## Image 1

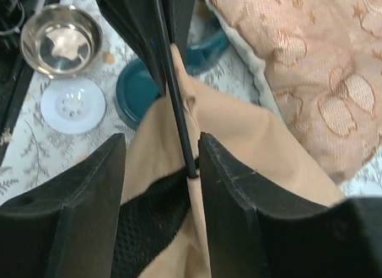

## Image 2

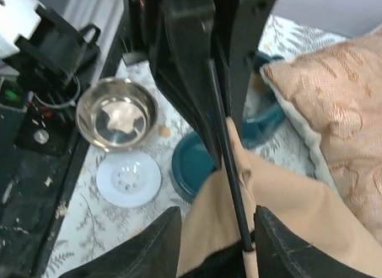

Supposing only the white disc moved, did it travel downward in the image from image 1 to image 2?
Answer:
yes
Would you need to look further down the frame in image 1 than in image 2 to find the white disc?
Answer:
no
